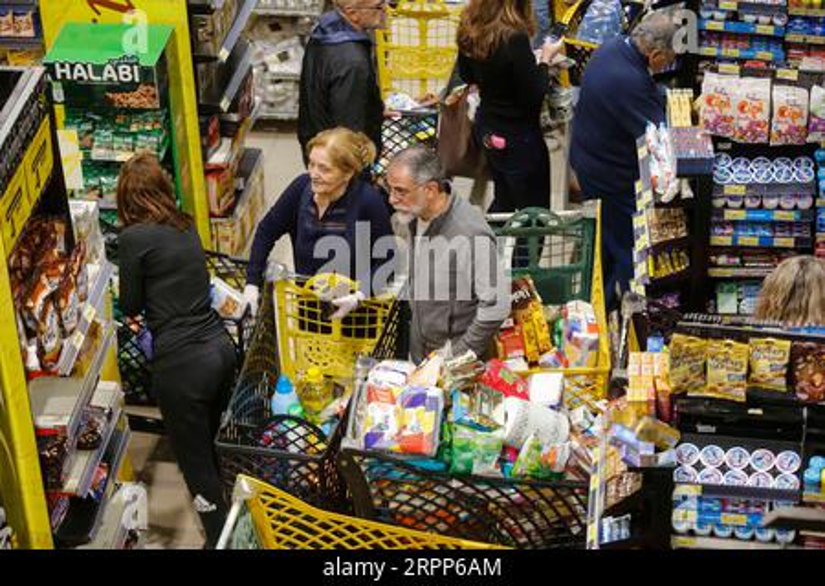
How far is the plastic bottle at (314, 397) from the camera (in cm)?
598.8
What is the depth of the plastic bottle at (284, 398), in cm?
575.0
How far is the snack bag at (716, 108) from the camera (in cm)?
610.9
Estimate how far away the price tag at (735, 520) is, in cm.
435.5
